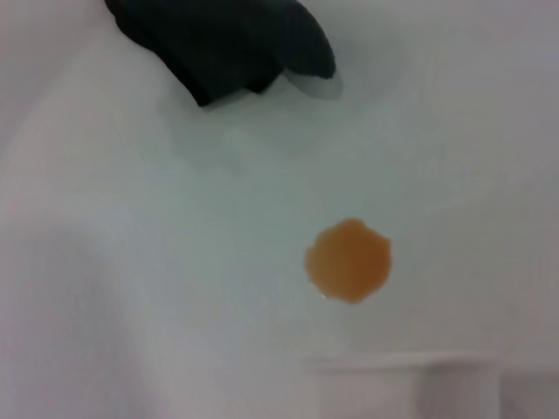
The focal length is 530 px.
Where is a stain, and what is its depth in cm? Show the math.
Location: (348, 262)
Edge pixels: (324, 295), (373, 230)
Size in pixels = sqrt((373 - 324)^2 + (295 - 230)^2) = 81 px
Actual size ≈ 4.0 cm
Depth = focal length * actual size / size in pixels = 530 * 4.0 / 81 = 26.2 cm
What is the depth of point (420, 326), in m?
0.238
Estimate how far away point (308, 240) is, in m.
0.253
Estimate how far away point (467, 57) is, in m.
0.292
